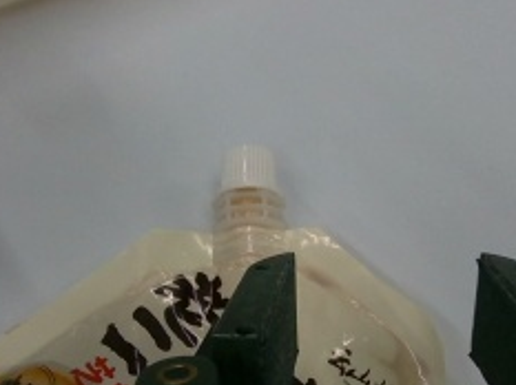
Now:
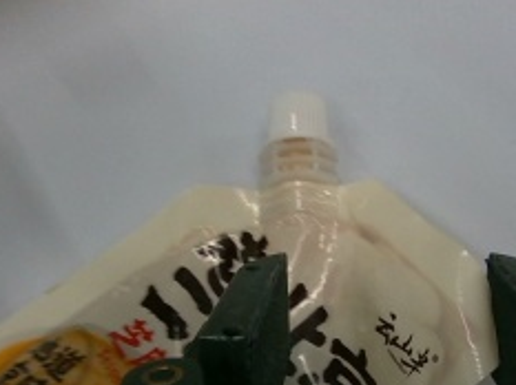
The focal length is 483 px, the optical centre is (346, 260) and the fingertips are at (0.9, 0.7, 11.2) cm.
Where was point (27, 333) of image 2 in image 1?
out of view
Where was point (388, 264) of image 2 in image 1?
[339, 304]
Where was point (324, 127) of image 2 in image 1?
[272, 177]
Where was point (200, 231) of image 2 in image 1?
[157, 272]
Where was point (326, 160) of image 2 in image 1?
[274, 208]
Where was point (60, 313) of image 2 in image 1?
[20, 352]
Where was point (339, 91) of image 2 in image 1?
[286, 143]
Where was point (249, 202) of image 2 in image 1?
[204, 245]
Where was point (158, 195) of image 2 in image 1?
[115, 238]
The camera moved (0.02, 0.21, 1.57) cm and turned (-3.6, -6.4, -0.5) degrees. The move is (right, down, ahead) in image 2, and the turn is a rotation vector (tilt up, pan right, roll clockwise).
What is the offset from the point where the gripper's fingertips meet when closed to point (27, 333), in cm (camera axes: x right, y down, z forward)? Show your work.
Same point in image 1: out of view, so can't triangulate
Depth ≈ 11.5 cm
Right of the camera = (x - centre x) × depth / focal length = (27 - 346) × 11.5 / 483 = -7.6 cm
Down from the camera = (y - centre y) × depth / focal length = (333 - 260) × 11.5 / 483 = 1.7 cm
Offset = (right, down, depth) - fingertips = (-7.6, 1.7, 11.5) - (0.9, 0.7, 11.2) = (-8.5, 1.0, 0.3) cm
Would the fingertips close on that exact spot? no
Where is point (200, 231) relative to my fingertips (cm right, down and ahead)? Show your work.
Same point in image 1: (157, 272)
Lens distortion: small
Without the rotation = (157, 272) rotated by (3.6, 6.4, 0.5) degrees = (217, 240)
Parallax in x = 217 - 200 = 17 px
Pixels from centre = 217 - 346 = -129 px
Depth = (focal length × move right - pixels from centre × move ahead) / parallax = (483 × 0.02 - (-129) × 1.57) / 17 = (9.66 - (-202.53)) / 17 = 212.19 / 17 = 12.5 cm
Right of the camera = (x - centre x) × depth / focal length = (200 - 346) × 12.5 / 483 = -3.8 cm
Down from the camera = (y - centre y) × depth / focal length = (231 - 260) × 12.5 / 483 = -0.8 cm
Offset = (right, down, depth) - fingertips = (-3.8, -0.8, 12.5) - (0.9, 0.7, 11.2) = (-4.7, -1.5, 1.3) cm
Would the fingertips close on that exact spot? no
